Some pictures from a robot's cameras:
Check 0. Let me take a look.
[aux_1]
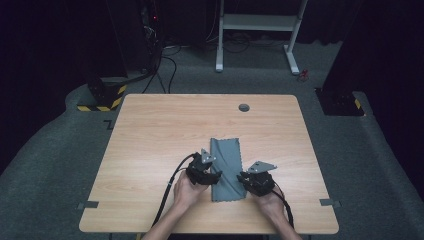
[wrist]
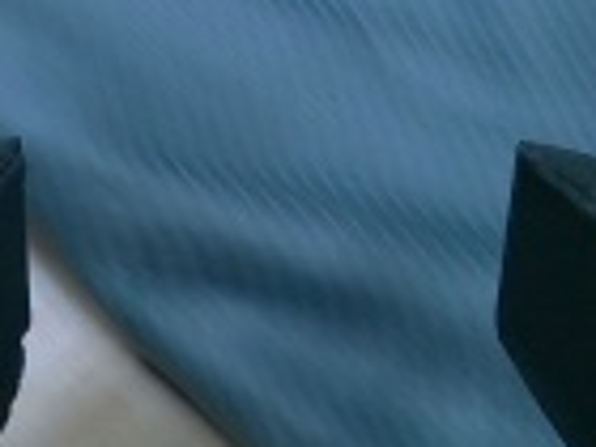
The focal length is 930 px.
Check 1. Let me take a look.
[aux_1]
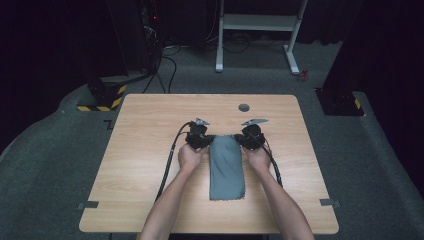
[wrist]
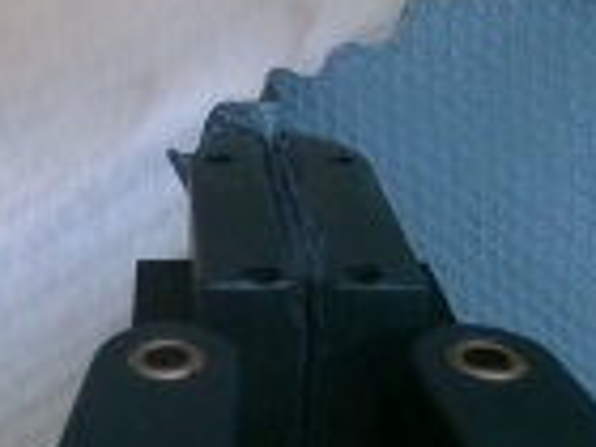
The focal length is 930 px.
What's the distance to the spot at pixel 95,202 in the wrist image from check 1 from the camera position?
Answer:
13.9 centimetres
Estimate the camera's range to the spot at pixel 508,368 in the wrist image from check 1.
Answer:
7.3 centimetres
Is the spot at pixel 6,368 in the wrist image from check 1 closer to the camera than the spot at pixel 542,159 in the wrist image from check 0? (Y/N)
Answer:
N
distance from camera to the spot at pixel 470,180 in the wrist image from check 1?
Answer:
13.3 centimetres
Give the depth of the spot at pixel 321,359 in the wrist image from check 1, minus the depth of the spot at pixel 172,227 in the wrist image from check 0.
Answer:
-5.2 centimetres
